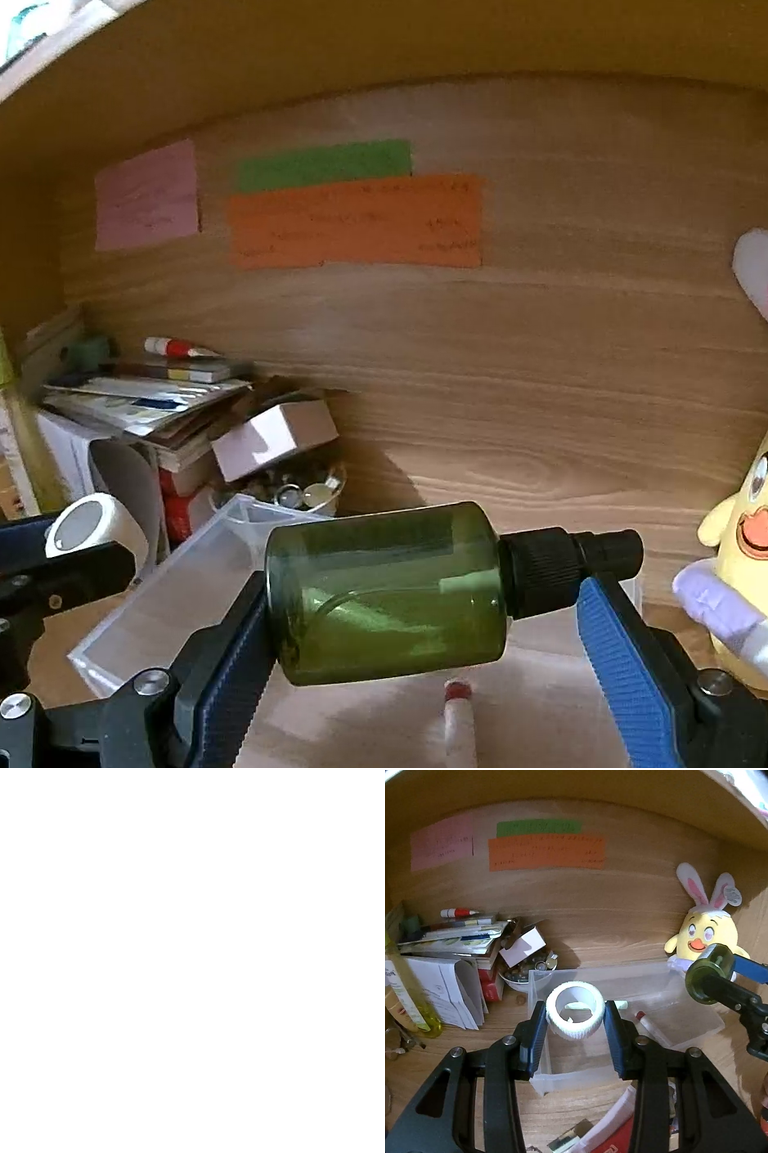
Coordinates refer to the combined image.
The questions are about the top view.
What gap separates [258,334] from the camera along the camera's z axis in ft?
1.37

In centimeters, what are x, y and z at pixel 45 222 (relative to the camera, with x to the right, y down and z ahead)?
(-38.7, -19.8, 46.3)

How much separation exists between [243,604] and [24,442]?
35.0cm

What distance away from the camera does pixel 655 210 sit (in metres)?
0.28

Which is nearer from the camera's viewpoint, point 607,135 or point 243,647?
point 243,647

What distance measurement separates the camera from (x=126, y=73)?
0.24 metres

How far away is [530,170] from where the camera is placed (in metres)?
0.30

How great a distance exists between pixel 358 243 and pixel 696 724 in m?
0.35

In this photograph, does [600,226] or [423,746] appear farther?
[600,226]

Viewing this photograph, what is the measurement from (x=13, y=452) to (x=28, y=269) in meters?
0.24

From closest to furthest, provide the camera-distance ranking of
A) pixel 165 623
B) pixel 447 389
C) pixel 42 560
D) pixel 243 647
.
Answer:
pixel 243 647, pixel 42 560, pixel 165 623, pixel 447 389

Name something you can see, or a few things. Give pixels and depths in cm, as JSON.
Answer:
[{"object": "green bottle", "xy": [386, 596], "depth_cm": 9.9}, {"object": "red cap", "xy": [458, 692], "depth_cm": 23.3}]

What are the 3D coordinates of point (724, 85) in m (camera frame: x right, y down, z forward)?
(0.199, -0.195, 0.218)

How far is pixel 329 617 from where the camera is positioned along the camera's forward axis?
9.8 cm

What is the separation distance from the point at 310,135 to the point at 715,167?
280 mm

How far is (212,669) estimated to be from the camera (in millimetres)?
72

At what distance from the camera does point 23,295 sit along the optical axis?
447 millimetres

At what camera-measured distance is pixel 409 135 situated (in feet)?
1.05
